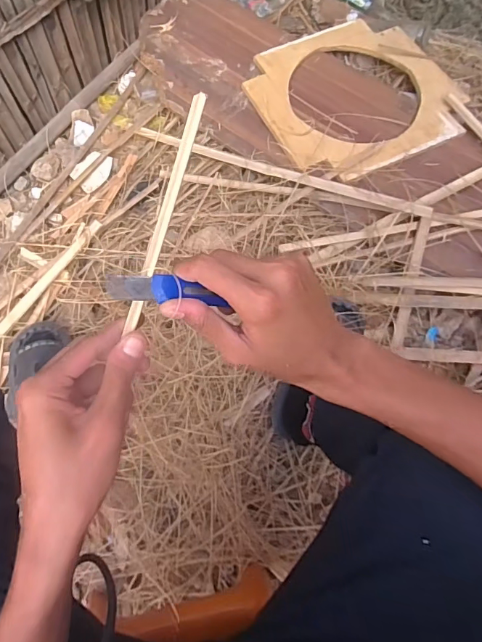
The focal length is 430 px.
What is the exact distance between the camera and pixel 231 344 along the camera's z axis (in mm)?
326

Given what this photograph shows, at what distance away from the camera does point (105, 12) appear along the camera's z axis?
0.942m

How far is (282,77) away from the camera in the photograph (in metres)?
1.087

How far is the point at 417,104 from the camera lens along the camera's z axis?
1103 millimetres

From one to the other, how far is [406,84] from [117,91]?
2.613 feet

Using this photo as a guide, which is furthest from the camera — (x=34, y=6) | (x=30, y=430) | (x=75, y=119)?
(x=75, y=119)

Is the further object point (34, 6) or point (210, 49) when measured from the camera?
point (210, 49)

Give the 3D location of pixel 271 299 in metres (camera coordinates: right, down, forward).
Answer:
(0.018, -0.018, 0.301)

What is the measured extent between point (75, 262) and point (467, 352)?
812mm

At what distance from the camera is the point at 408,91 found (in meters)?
1.155

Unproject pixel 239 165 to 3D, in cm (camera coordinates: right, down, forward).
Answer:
(-0.6, -38.9, 101.9)

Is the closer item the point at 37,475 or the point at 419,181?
the point at 37,475

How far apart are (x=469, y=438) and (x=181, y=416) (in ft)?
1.962

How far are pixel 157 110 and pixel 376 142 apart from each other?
1.829 feet

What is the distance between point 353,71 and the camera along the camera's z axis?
44.49 inches

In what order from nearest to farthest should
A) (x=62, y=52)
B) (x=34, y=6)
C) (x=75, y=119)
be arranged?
(x=34, y=6) < (x=62, y=52) < (x=75, y=119)

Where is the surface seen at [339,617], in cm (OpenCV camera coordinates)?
(8.2, 26.4, 51.0)

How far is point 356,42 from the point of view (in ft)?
3.670

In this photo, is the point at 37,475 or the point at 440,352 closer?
the point at 37,475

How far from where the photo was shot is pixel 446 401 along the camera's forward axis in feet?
1.210

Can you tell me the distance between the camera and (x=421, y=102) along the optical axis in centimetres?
108.7

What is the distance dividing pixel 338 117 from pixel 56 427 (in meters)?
1.028

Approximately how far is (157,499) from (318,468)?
0.305 metres
